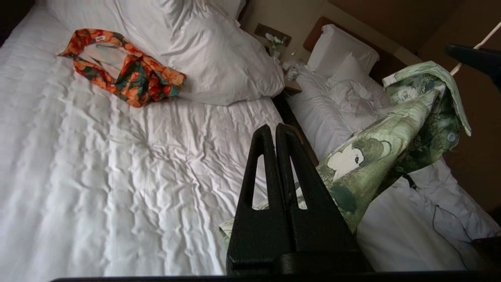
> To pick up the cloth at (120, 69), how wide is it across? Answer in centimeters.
About 19.8 cm.
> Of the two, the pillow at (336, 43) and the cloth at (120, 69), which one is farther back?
The pillow.
